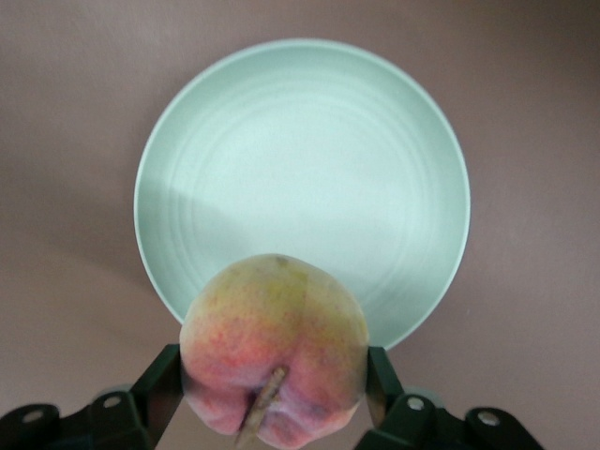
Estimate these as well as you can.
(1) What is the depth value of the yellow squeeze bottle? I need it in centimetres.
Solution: Not in the image.
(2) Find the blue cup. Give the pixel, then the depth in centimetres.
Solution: Not in view.
